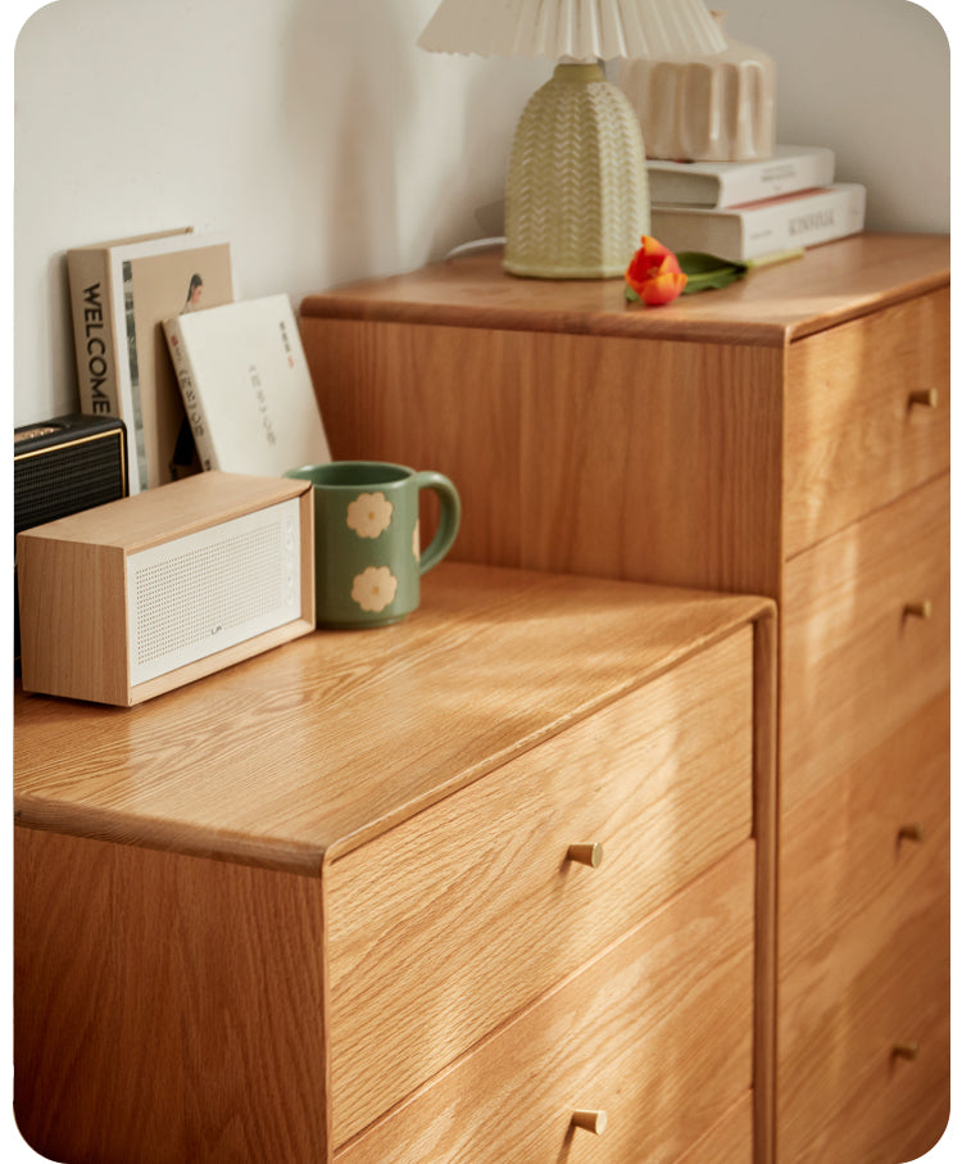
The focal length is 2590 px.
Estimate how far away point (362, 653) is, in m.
1.653
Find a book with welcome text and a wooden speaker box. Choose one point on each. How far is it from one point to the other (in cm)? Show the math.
Book with welcome text: at (139, 340), depth ≈ 171.4 cm
Wooden speaker box: at (166, 585), depth ≈ 156.6 cm
Offset in the image plane ≈ 16.6 cm
Depth offset = 171.4 - 156.6 = 14.8 cm
Straight-line distance = √(offset in the image plane² + depth offset²) = √(16.6² + 14.8²) = 22.2 cm
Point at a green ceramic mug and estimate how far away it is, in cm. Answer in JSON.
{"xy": [373, 539], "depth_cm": 168.8}
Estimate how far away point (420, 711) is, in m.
1.549
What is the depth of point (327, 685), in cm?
159.2
